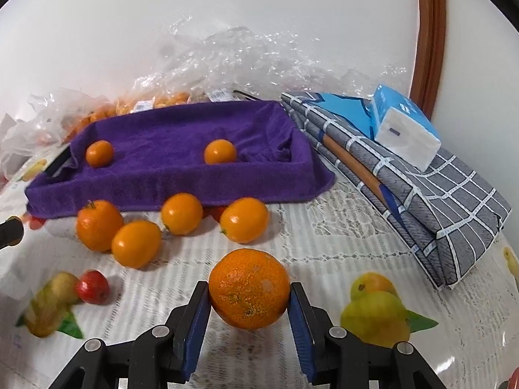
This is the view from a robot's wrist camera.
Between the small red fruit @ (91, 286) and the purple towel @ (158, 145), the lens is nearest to the small red fruit.
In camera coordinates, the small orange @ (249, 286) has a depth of 9.9cm.
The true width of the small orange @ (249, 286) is 3.8cm.
